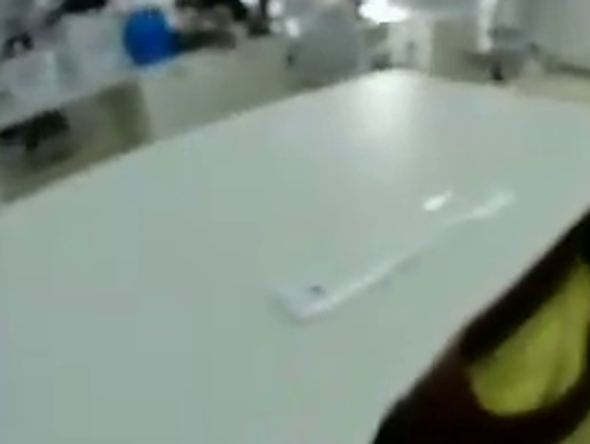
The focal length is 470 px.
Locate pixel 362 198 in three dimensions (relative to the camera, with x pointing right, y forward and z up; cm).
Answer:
(7.6, 53.0, 2.7)

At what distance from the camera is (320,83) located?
2353 millimetres

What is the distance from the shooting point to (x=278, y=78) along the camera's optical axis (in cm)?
237.3

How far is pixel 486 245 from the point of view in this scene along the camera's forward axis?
0.41 m

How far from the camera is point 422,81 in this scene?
100.6cm

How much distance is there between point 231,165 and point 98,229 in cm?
21.5

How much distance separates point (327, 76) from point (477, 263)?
205.6cm

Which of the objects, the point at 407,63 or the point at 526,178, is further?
the point at 407,63

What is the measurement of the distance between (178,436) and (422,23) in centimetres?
295.7

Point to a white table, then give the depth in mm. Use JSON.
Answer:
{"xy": [78, 338], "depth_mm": 379}

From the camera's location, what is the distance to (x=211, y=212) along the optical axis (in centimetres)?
55.3

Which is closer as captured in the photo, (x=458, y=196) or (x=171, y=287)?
(x=171, y=287)

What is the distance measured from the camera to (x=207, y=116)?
7.243 feet

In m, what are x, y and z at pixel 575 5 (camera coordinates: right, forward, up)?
(2.513, 3.535, 2.106)

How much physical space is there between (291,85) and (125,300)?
7.074ft

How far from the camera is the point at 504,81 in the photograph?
3248 millimetres

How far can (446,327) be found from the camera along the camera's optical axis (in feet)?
1.08

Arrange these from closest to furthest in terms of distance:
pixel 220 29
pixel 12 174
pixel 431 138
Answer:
pixel 431 138 → pixel 220 29 → pixel 12 174
